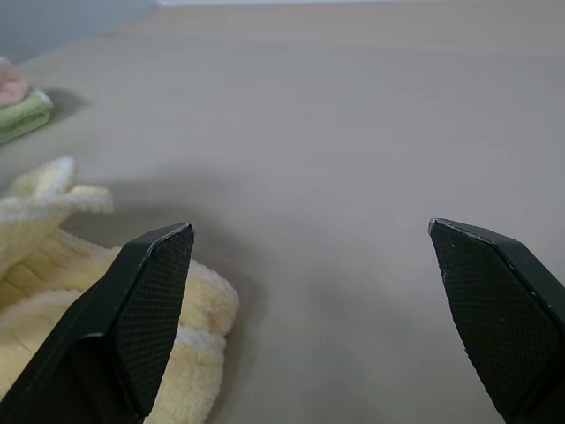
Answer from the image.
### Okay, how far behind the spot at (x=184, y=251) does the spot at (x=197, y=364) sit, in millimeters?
52 millimeters

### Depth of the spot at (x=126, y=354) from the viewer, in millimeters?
61 millimeters

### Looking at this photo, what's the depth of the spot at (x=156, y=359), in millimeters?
74 millimeters

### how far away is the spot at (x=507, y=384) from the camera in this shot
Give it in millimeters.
68 millimeters

